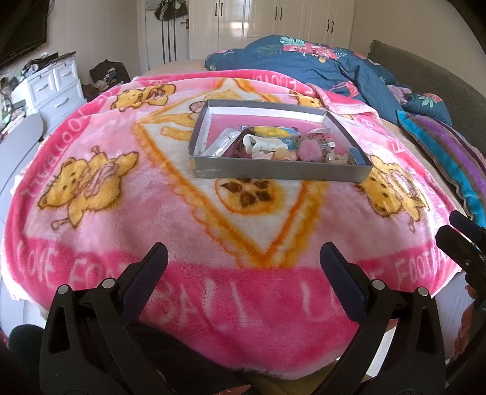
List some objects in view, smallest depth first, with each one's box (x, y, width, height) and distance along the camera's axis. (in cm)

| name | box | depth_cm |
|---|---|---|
| pink bear blanket | [2, 70, 455, 309] | 16.5 |
| gray cardboard box | [189, 100, 184, 83] | 25.4 |
| pink fluffy pom-pom | [297, 139, 25, 23] | 27.8 |
| blue floral duvet | [205, 35, 247, 91] | 55.0 |
| black bag | [90, 60, 41, 28] | 135.2 |

